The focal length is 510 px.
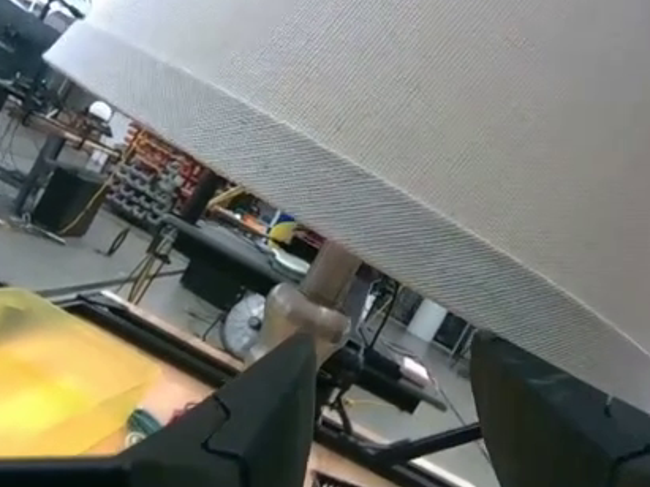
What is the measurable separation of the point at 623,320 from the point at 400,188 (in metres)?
0.062

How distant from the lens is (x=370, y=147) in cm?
10.6

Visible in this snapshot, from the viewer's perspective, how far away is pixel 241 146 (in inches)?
4.17

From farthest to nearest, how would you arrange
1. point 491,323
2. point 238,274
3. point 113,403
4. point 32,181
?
point 32,181
point 238,274
point 113,403
point 491,323

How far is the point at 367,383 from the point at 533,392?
1.052 meters

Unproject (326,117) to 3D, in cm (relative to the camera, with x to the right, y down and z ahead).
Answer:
(0.0, -2.6, 10.7)

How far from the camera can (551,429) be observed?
0.225 feet

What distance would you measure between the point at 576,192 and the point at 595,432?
67 millimetres

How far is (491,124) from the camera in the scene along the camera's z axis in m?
0.111

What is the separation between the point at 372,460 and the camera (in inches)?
28.00

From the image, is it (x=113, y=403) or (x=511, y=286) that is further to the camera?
(x=113, y=403)

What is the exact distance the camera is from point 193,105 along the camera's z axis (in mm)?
109

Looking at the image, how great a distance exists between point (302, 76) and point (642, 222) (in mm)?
86

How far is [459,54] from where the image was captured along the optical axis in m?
0.113

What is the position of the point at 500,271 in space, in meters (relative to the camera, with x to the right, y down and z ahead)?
(0.037, 0.006, 0.105)

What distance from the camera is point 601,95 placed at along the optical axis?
0.118 m

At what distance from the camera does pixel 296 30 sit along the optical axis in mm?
111

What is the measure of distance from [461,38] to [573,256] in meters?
0.054

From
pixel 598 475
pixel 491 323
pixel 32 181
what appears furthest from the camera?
pixel 32 181

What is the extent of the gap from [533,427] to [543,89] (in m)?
0.077

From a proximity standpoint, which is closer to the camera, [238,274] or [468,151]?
[468,151]

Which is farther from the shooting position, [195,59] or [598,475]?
[195,59]

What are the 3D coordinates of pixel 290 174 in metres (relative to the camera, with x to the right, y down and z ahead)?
(-0.007, -0.014, 0.104)
